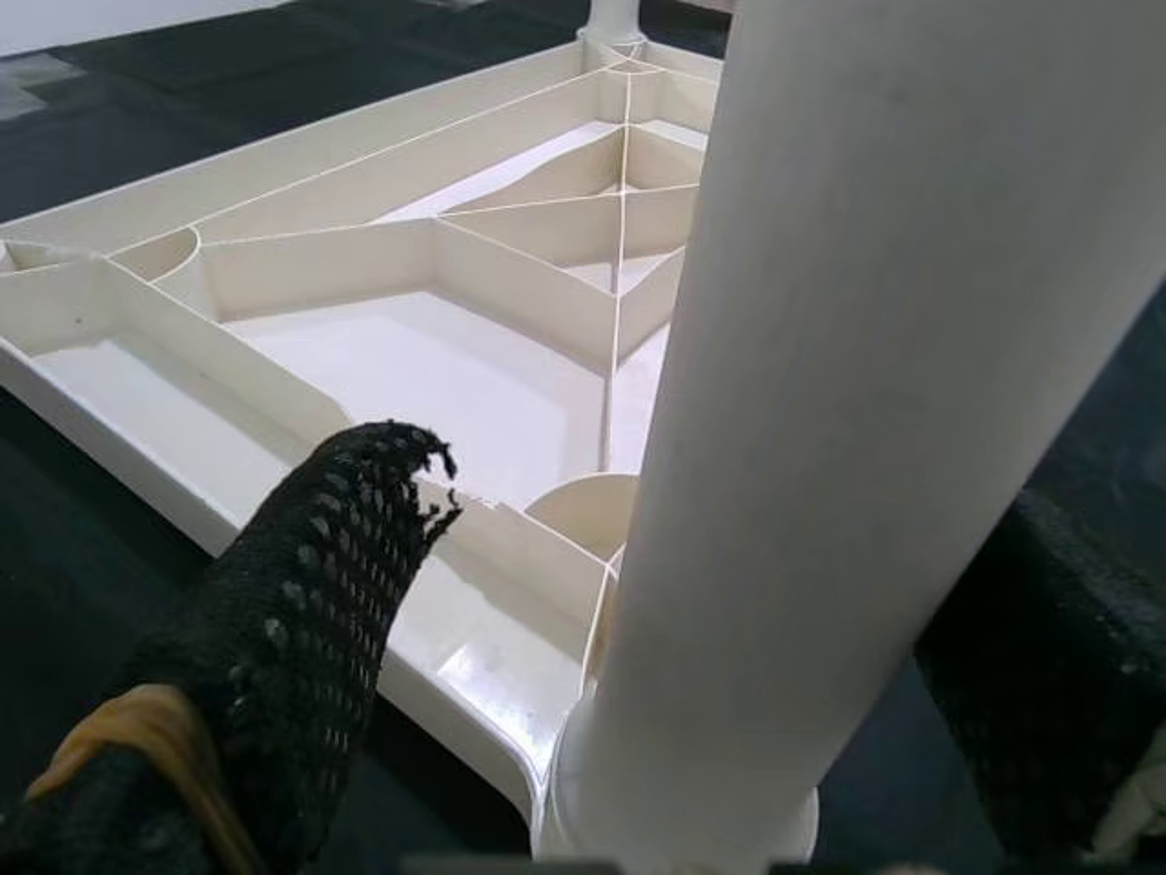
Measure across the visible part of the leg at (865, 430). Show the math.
Real size ≈ 3.3 cm
Edge pixels: (660, 380), (1032, 471)
Size in pixels = √((1032 − 660)² + (471 − 380)²) = 383 px
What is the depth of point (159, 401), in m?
0.236
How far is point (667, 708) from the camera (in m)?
0.083
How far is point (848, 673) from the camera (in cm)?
7.3
